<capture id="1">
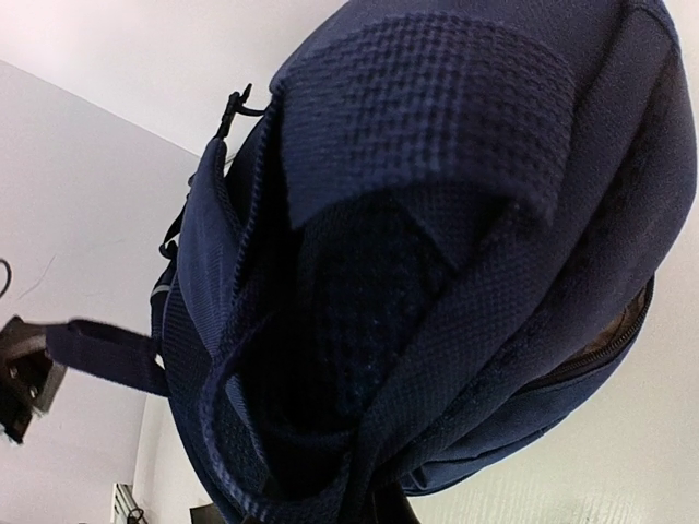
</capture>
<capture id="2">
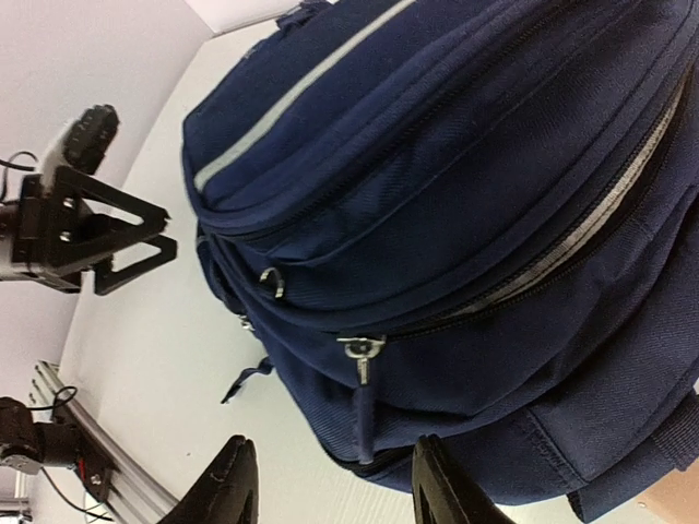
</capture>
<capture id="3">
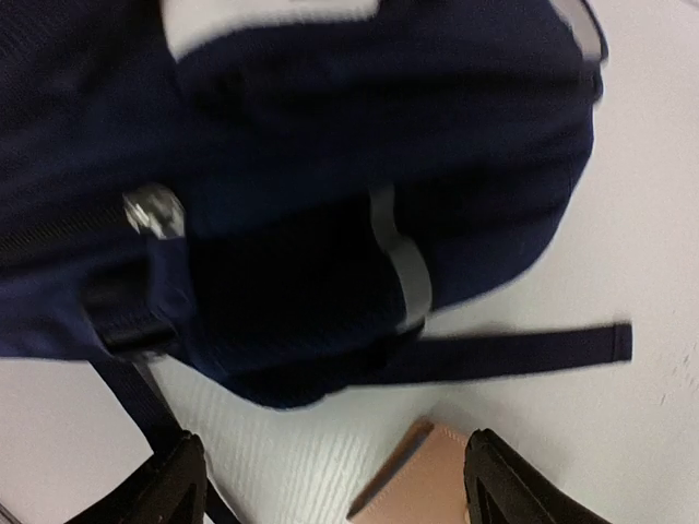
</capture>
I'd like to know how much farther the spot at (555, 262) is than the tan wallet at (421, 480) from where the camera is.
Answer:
3.2 cm
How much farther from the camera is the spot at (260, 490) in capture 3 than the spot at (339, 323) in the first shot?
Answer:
12.5 cm
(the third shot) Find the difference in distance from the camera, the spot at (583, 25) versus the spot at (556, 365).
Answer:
4.4 cm
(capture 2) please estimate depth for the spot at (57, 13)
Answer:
40.3 cm
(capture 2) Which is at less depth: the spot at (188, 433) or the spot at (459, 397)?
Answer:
the spot at (459, 397)
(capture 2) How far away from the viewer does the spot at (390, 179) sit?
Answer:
10.2 cm
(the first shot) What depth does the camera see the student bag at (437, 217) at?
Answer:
6.1 cm
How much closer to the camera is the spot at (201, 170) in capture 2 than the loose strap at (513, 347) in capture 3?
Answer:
6.3 cm
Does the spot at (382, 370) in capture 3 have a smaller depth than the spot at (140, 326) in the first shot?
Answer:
yep
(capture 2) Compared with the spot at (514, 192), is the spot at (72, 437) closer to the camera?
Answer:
nope
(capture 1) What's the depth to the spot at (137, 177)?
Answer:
70.2 cm
